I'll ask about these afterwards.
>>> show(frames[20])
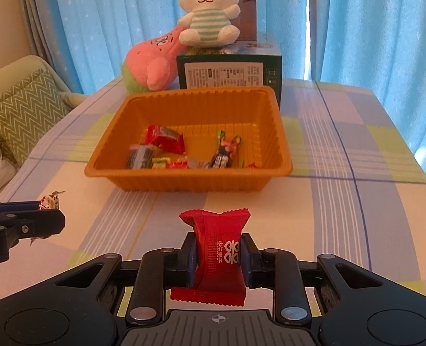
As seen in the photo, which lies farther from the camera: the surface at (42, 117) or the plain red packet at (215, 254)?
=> The surface at (42, 117).
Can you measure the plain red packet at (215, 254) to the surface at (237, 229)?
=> Just about 0.019 m.
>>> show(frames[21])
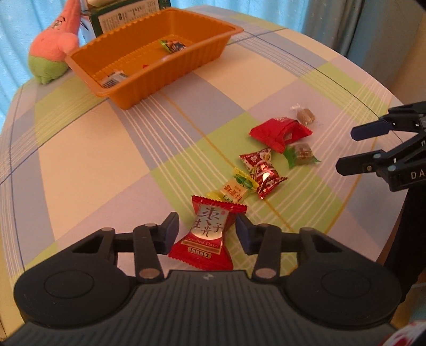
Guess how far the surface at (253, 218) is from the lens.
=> Maybe 0.181 m.
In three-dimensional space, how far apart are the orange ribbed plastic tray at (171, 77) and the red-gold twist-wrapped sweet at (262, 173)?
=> ~0.200 m
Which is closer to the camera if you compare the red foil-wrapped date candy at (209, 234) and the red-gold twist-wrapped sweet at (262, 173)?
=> Closer: the red foil-wrapped date candy
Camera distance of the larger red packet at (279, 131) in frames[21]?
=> 0.203 m, roughly.
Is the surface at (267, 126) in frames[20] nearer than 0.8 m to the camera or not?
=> yes
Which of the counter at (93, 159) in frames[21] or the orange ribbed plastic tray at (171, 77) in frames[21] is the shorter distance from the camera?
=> The counter sits closer.
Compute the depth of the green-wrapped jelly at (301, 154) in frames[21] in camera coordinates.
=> About 0.198 m from the camera.
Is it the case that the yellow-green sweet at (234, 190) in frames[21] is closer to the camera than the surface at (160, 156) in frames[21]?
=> yes
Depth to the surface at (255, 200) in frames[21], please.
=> Roughly 0.190 m from the viewpoint.
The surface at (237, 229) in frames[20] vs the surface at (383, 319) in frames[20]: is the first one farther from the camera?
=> yes
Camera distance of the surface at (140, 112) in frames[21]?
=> Roughly 0.261 m.
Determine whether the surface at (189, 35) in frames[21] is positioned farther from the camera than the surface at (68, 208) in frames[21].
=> yes
